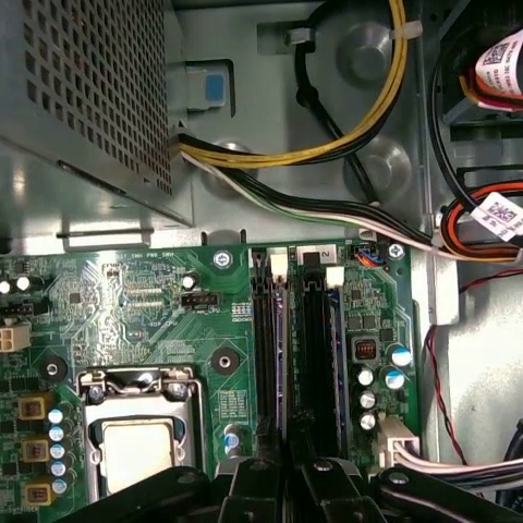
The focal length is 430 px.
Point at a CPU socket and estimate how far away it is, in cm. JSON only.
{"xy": [142, 411], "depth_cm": 18.0}
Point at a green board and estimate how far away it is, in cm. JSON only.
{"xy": [118, 313], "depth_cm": 18.5}
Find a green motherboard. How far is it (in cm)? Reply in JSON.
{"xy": [9, 331], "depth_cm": 17.8}
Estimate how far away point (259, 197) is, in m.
0.177
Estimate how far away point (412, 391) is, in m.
0.177
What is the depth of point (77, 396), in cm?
18.5
